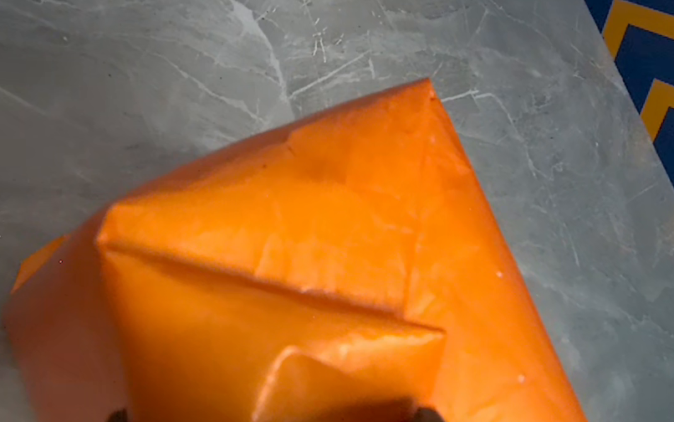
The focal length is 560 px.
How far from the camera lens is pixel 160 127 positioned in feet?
0.737

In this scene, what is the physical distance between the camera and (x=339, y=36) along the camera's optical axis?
0.998 ft

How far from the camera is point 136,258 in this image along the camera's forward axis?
78 mm

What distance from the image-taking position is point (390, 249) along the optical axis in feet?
0.344

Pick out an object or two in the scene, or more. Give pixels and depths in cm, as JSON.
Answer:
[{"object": "paper", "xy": [317, 282], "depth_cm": 9.4}]

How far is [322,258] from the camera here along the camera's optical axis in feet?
0.314

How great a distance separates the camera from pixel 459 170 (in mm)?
122

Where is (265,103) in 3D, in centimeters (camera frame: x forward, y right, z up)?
(26.2, -3.5, 4.9)

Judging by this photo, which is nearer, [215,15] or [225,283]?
[225,283]

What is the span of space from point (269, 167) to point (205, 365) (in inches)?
1.25

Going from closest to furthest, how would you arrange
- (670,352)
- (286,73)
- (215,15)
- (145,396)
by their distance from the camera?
(145,396), (215,15), (286,73), (670,352)

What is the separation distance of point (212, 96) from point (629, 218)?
35.4 cm

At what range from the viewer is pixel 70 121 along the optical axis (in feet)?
0.661

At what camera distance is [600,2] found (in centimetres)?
57.2

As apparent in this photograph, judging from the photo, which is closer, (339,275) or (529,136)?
(339,275)

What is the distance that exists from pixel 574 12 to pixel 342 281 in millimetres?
481

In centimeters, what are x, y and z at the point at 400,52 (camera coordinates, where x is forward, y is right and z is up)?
(33.4, 3.6, 9.0)
